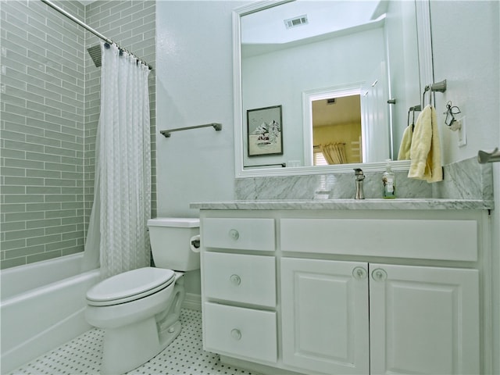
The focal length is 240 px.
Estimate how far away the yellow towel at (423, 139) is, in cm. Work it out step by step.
Opposite edges: (427, 104), (427, 182)
Real size ≈ 34.7 cm
Size in pixels = 182 - 104 = 78 px
Distance from the camera = focal length * real size / size in pixels = 240 * 34.7 / 78 = 106.8 cm
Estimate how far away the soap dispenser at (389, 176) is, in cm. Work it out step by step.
Opposite edges: (387, 159), (389, 198)
Real size ≈ 20.8 cm
Size in pixels = sqrt((389 - 387)^2 + (198 - 159)^2) = 39 px
Distance from the camera = focal length * real size / size in pixels = 240 * 20.8 / 39 = 128.0 cm
